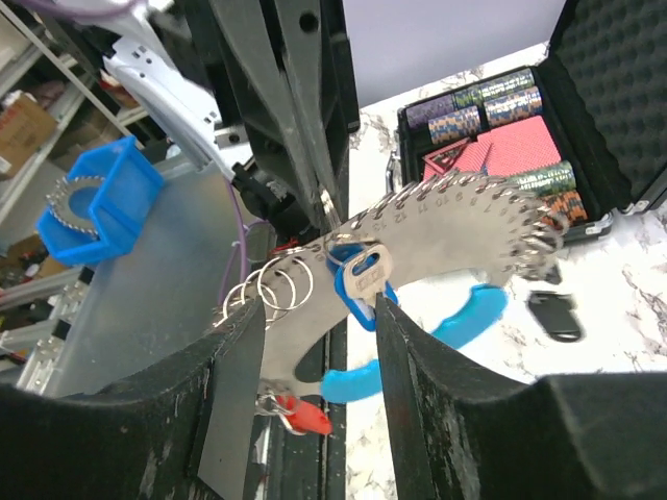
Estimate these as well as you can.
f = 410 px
Relative to the hand, does the key at (x=367, y=273) fall on the left or right? Tell me briefly. -> Right, judging by the image.
In gripper-forward terms, how far away is the key at (x=367, y=273) from the tips? Answer in cm. Tell me briefly. -> 1.4cm forward.
